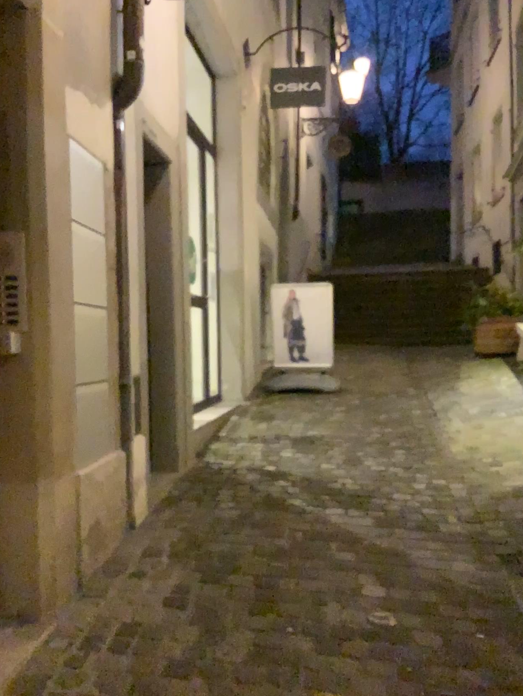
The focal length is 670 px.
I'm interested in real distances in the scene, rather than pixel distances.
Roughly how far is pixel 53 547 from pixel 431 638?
4.41 ft

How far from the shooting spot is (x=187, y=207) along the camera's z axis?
4759 millimetres

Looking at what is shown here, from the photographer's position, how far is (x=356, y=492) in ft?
12.4

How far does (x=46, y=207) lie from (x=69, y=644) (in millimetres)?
1477

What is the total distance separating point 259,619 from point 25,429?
1051mm

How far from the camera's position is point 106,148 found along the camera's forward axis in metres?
2.97

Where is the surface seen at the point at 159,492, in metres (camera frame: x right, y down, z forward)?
(-0.56, 0.80, 3.72)

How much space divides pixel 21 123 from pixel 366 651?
211cm

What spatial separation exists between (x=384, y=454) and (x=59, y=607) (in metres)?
2.66

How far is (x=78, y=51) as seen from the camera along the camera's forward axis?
8.89ft

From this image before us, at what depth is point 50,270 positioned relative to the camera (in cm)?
238

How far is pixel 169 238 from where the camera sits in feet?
13.9

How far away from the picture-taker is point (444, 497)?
3655mm

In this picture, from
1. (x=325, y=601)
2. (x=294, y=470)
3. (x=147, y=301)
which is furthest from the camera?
(x=294, y=470)

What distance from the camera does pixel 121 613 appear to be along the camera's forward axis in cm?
238

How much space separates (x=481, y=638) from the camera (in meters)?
2.26

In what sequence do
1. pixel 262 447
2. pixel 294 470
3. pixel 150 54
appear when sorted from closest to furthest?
1. pixel 150 54
2. pixel 294 470
3. pixel 262 447

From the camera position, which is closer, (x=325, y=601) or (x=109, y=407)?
(x=325, y=601)

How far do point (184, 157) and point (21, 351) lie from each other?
2.76m

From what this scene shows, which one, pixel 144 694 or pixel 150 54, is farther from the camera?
pixel 150 54

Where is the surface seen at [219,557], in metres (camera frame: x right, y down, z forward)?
(-0.18, 0.90, 2.87)

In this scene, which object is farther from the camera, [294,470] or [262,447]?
[262,447]

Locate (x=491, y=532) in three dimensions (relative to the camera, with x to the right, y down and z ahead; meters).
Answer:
(1.09, 0.88, 3.15)
